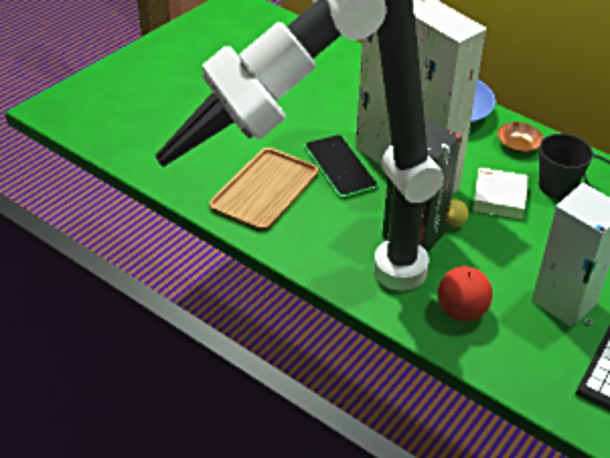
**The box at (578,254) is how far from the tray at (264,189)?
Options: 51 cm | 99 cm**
51 cm

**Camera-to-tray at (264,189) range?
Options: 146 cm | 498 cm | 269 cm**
146 cm

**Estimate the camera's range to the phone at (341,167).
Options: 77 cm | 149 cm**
149 cm

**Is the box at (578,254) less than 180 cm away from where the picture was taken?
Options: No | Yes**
Yes

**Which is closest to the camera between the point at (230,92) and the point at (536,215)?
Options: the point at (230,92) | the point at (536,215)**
the point at (230,92)

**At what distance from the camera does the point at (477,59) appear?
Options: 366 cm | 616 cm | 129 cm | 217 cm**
129 cm

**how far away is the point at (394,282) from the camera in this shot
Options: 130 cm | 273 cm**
130 cm

